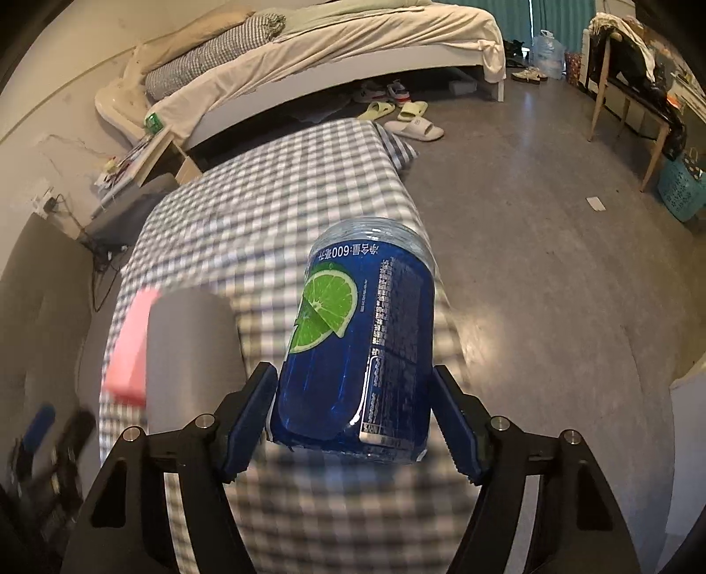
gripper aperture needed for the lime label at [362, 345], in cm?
6.0 cm
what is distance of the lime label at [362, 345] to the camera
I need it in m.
0.096 m
